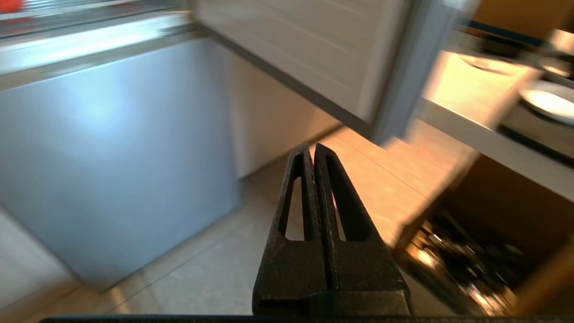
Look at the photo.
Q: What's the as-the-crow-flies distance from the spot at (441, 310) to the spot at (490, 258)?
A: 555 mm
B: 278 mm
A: B
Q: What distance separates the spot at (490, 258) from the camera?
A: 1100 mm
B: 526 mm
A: A
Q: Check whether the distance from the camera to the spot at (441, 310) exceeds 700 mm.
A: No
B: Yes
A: B
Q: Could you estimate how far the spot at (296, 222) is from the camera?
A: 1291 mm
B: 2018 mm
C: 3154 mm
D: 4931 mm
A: A
